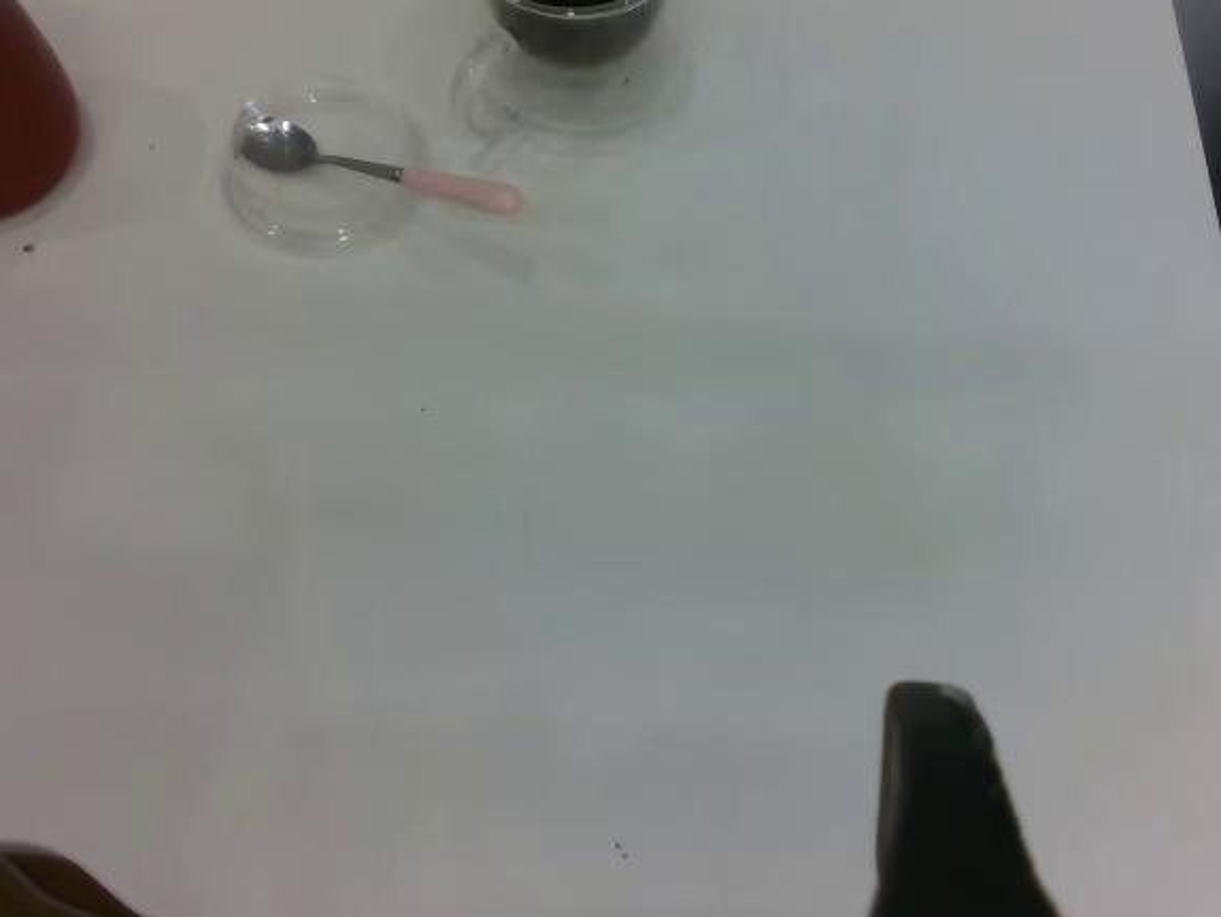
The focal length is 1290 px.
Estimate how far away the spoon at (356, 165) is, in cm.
57.0
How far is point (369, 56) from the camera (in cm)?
60.8
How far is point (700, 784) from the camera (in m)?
0.450
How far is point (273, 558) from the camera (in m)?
0.485
